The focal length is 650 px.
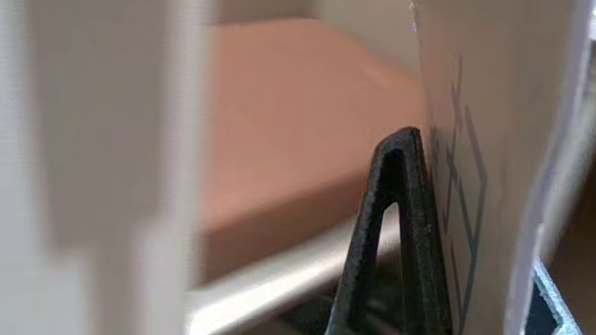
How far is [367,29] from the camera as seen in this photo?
1151 millimetres

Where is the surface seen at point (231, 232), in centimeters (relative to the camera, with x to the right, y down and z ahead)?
(-6.8, 6.9, 70.2)

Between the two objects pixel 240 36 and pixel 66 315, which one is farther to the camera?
pixel 240 36

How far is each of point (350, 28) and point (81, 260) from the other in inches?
34.79

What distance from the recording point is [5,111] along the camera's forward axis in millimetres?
308

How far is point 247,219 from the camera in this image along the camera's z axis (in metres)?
0.712

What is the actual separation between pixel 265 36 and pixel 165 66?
778mm

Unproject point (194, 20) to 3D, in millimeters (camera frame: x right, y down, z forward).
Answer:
(-53, -78, 354)

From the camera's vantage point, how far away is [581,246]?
1.574 m

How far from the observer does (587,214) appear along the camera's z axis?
1684 millimetres

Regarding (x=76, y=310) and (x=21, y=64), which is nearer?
(x=21, y=64)

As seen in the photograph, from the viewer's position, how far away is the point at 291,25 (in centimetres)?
117.5

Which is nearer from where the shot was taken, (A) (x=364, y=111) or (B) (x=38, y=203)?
(B) (x=38, y=203)

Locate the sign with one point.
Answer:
(501,58)

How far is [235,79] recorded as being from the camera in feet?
3.180

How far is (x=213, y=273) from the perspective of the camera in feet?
2.330

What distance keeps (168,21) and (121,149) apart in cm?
7.3

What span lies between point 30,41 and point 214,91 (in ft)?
2.056
